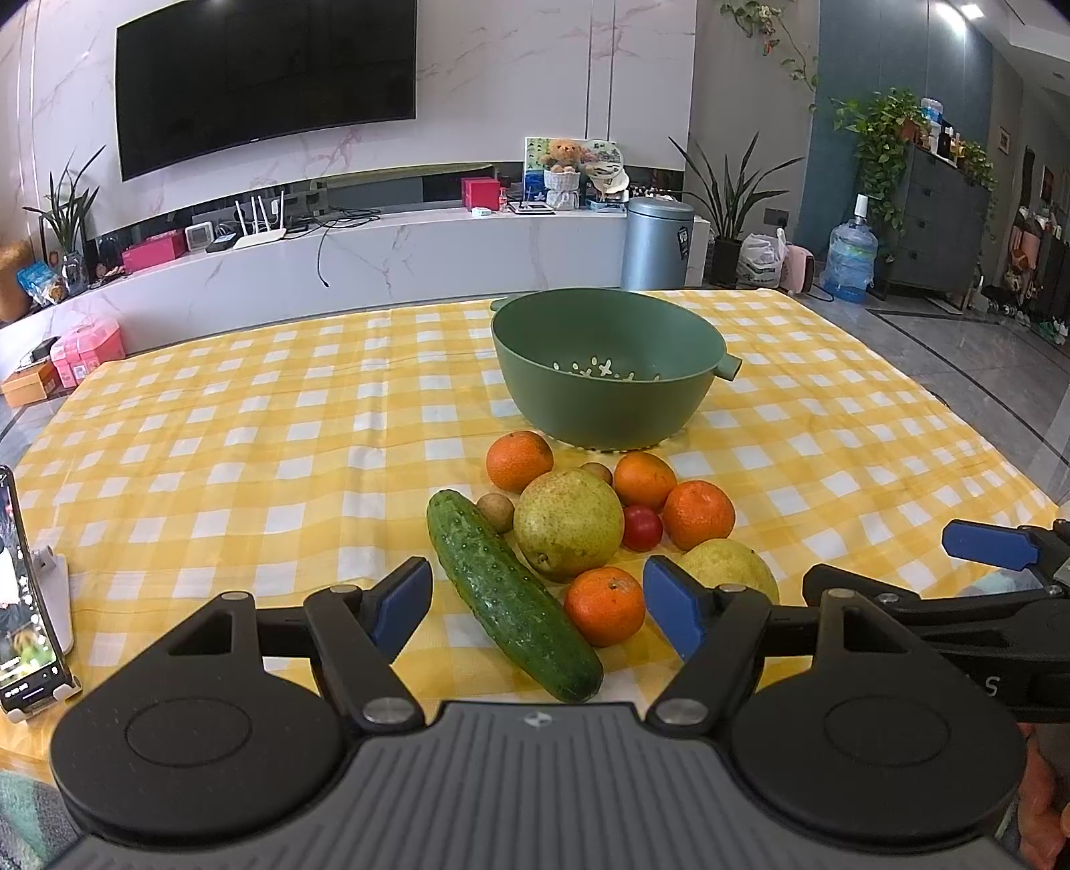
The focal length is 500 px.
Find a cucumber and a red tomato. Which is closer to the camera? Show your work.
Cucumber: pixel (512, 603), depth: about 23.9 cm
Red tomato: pixel (643, 527), depth: about 30.8 cm
Depths: 23.9 < 30.8
Answer: cucumber
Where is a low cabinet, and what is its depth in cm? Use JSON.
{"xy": [402, 262], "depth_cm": 166.8}
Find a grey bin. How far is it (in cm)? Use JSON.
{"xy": [656, 241], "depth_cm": 163.1}
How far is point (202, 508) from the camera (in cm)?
32.3
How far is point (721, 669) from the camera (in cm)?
7.0
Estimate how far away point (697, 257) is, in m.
1.947
